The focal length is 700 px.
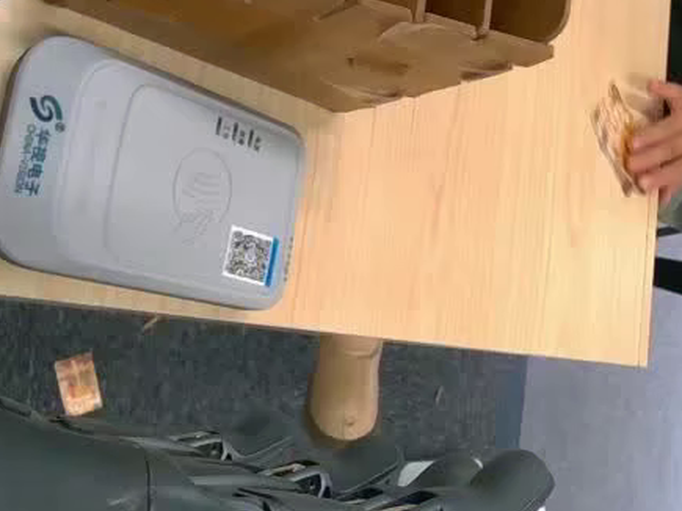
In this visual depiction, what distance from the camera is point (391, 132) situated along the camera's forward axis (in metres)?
0.443

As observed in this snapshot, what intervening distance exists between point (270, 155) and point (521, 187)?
0.261 m

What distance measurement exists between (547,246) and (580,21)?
0.193 meters

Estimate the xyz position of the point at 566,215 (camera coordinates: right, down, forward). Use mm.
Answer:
(189, -33, 583)

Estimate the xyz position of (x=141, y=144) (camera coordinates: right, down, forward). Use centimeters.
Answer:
(-8.4, -4.6, 29.8)

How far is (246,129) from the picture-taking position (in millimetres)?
332

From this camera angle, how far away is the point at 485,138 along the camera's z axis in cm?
50.5

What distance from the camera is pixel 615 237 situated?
63.7cm

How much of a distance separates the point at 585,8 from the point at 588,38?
0.080 feet

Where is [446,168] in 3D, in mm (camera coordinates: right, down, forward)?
(72, -59, 479)

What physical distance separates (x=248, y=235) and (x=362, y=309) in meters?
0.120

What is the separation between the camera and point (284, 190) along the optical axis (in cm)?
34.7

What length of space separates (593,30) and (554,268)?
0.688ft

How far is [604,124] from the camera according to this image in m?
0.615

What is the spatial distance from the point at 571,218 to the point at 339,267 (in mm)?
263

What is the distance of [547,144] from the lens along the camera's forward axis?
0.560 metres

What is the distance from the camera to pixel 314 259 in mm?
403

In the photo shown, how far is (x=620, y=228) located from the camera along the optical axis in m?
0.642
